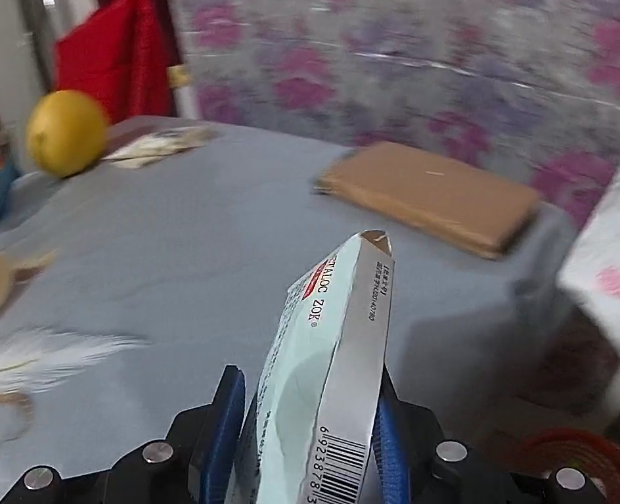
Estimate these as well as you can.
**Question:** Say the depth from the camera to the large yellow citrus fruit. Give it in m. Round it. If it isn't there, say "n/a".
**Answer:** 0.49

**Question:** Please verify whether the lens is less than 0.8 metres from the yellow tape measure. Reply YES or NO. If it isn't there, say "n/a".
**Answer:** n/a

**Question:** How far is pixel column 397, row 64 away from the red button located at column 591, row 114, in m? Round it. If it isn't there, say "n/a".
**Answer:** n/a

